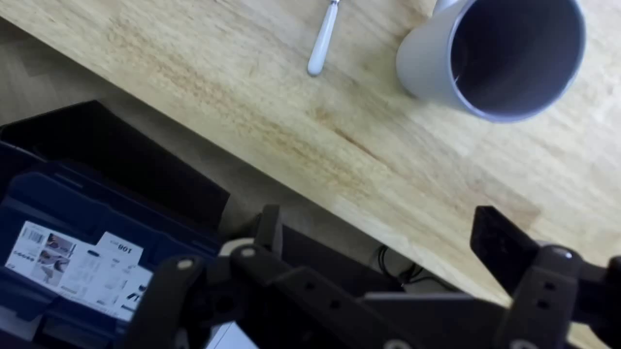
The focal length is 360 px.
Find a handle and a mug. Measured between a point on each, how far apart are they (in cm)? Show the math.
Handle: pixel (320, 50), depth ≈ 32.0 cm
Mug: pixel (490, 58), depth ≈ 29.3 cm
Gap across the image ≈ 14.0 cm
Depth gap = 32.0 − 29.3 = 2.7 cm
Distance = √(gap across the image² + depth gap²) = √(14.0² + 2.7²) = 14.3 cm
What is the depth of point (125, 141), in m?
0.886
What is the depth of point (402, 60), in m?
0.305
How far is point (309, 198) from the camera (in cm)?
36.1
